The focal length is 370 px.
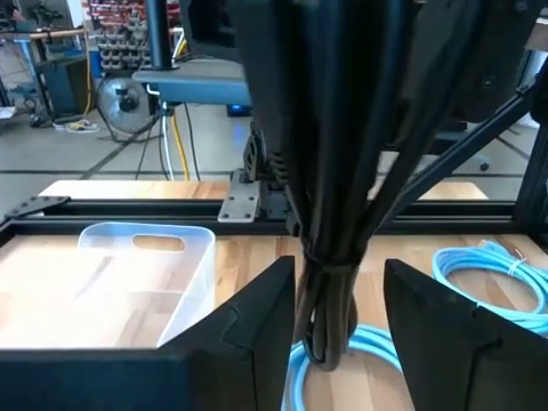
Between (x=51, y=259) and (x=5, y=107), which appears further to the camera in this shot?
(x=5, y=107)

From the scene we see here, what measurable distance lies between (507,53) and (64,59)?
414.5 cm

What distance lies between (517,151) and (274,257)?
336.7 centimetres

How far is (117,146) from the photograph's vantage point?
3300mm

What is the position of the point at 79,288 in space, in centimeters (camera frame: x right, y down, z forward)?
(-21.7, 9.3, 43.3)

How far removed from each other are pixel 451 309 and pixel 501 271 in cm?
42.8

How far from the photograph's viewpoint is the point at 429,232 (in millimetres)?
498

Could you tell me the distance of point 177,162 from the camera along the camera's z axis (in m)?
1.167

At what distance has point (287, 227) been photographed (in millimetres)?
502

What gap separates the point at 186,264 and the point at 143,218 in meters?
0.134

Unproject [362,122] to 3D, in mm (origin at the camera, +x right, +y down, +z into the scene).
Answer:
(16, -15, 65)

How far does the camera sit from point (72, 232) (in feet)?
1.742

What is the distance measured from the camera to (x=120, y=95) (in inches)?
128.81

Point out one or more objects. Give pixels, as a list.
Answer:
- bundled black cable (332,230)

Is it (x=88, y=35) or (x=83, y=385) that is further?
(x=88, y=35)

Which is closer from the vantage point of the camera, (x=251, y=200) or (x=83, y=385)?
(x=83, y=385)

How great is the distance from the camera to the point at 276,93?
0.066m

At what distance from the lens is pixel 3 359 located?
3.8 cm
